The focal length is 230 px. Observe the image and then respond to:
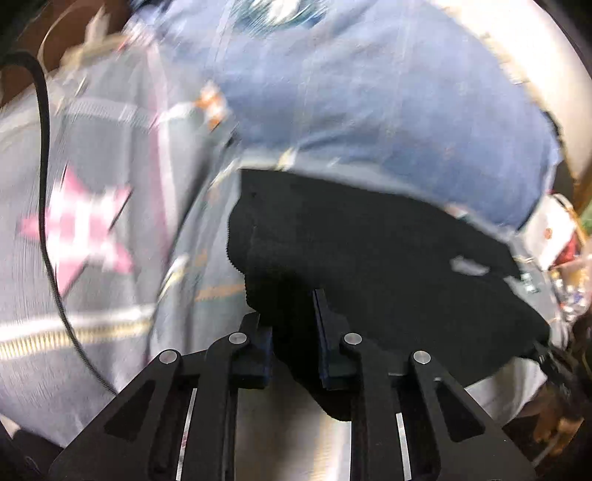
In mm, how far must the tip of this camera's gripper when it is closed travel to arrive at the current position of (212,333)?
72

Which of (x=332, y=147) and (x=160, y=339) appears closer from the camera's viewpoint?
(x=160, y=339)

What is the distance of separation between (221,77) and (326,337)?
38.8 cm

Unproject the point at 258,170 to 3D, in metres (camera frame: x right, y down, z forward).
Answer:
(-0.045, -0.095, 0.286)

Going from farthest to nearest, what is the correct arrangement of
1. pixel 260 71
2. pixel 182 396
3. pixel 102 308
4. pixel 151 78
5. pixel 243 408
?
pixel 260 71 → pixel 151 78 → pixel 243 408 → pixel 102 308 → pixel 182 396

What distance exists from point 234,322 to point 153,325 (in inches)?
2.44

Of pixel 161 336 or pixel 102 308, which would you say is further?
pixel 161 336

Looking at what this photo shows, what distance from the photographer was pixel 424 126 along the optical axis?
0.35 m

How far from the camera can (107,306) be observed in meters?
0.10

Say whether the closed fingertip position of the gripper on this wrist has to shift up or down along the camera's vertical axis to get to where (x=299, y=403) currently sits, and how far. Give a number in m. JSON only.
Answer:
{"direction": "down", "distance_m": 0.078}

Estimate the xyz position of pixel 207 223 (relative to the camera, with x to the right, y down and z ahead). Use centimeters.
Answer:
(-8.1, -1.9, 20.5)

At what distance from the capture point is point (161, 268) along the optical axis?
15.1 cm

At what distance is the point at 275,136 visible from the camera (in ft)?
1.22

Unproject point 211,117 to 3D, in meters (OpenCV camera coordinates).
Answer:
(-0.120, -0.184, 0.284)

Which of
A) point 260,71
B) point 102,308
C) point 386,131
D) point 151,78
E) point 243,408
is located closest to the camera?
point 102,308

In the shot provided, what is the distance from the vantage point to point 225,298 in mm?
175

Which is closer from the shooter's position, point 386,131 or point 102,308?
point 102,308

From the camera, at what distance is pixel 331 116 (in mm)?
345

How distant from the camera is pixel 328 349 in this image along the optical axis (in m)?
0.07

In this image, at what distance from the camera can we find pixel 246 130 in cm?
36.0

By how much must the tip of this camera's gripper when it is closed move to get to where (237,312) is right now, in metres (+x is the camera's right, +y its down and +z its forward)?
(-0.043, 0.019, 0.039)

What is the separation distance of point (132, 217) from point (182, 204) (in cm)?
5.0

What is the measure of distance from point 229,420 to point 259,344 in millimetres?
35

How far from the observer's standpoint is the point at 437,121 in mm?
346

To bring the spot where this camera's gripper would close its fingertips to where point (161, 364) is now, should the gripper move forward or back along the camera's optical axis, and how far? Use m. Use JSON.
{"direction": "back", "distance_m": 0.071}

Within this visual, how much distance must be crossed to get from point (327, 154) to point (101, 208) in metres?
0.36

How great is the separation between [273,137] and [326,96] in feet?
0.39
